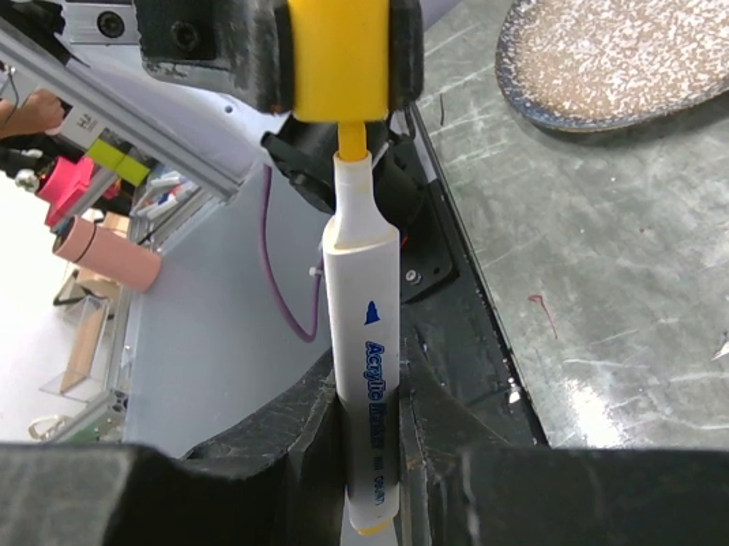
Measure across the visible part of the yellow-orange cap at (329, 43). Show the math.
Actual size ≈ 1.2 cm
Opposite edges: (293, 43), (389, 43)
Size in pixels = 389 - 293 = 96 px
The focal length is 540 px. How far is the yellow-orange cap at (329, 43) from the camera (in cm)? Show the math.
Distance from the camera = focal length · actual size / size in pixels = 540 · 1.2 / 96 = 6.8 cm
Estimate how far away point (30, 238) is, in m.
2.43
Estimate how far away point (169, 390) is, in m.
0.65
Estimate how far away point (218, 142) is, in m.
0.72
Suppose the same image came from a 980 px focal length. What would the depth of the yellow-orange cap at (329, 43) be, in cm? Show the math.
Distance from the camera = focal length · actual size / size in pixels = 980 · 1.2 / 96 = 12.2 cm
